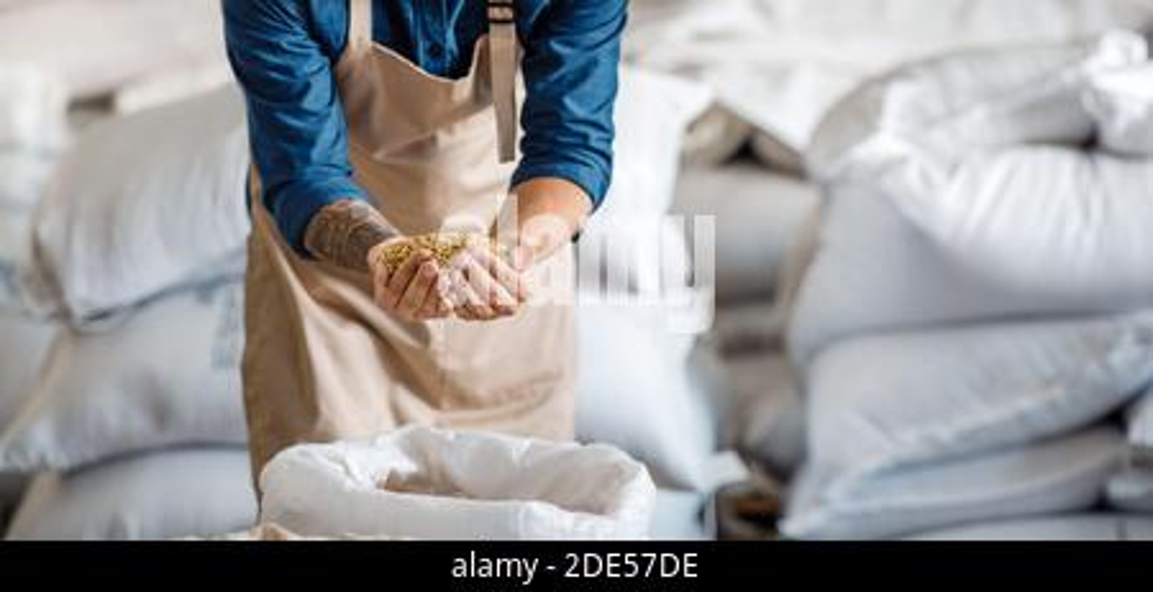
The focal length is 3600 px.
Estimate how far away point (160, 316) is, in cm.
578.8
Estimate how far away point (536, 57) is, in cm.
467.7
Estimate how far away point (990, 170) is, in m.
5.95
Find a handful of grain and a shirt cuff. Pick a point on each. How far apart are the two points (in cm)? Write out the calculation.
Handful of grain: at (434, 247), depth ≈ 447.7 cm
Shirt cuff: at (308, 206), depth ≈ 463.4 cm
Gap across the image ≈ 17.7 cm
Depth gap = 463.4 − 447.7 = 15.7 cm
Straight-line distance = √(gap across the image² + depth gap²) = √(17.7² + 15.7²) = 23.7 cm
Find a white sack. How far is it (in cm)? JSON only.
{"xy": [457, 490], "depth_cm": 467.4}
